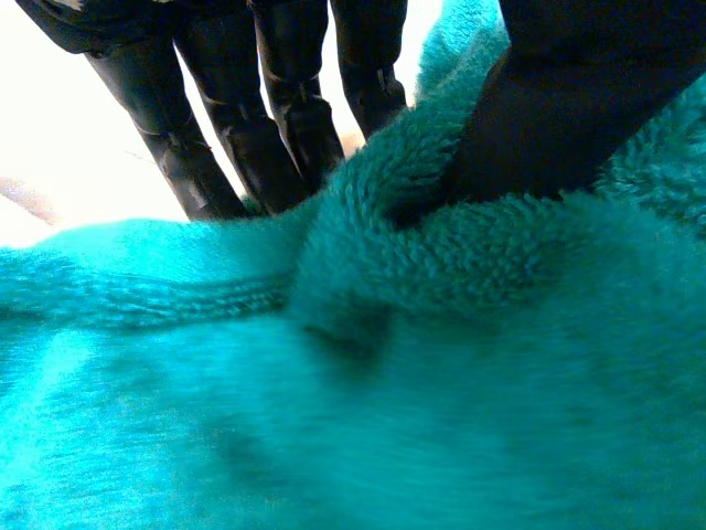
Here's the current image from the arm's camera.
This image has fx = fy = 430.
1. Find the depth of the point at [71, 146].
46.0cm
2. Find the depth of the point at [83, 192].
47.9cm
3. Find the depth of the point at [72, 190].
47.5cm
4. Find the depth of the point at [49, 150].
45.6cm
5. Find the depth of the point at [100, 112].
45.8cm
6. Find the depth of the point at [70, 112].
44.9cm
